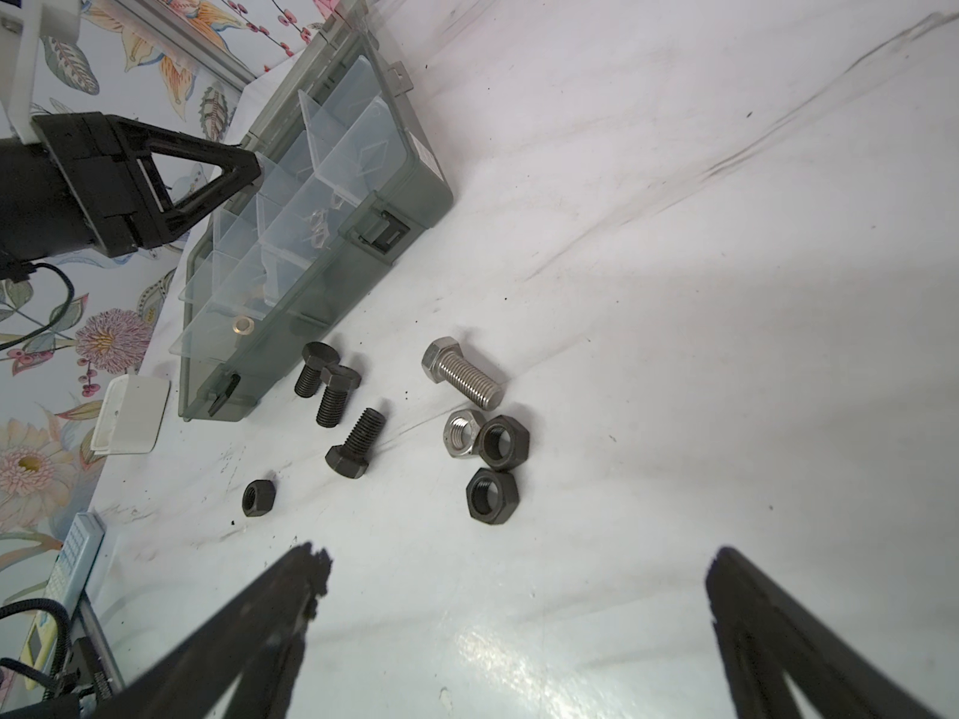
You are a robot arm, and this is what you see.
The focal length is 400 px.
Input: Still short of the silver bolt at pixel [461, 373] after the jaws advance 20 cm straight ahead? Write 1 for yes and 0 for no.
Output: 0
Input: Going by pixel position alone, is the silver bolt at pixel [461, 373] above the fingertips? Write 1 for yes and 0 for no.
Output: 1
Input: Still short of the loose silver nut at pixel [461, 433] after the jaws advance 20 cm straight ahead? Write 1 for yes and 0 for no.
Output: 0
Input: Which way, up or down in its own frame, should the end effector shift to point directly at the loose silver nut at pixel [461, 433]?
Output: Down
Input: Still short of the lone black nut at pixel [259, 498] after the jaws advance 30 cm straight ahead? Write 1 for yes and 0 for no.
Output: 0
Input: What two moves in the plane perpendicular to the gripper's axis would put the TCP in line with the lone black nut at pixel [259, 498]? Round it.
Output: 19 cm to the left; 16 cm down
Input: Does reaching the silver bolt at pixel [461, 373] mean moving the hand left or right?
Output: Left
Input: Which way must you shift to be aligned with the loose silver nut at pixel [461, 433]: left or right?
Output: Left
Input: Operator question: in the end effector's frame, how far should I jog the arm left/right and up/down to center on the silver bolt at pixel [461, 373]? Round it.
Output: 2 cm to the left; 3 cm down
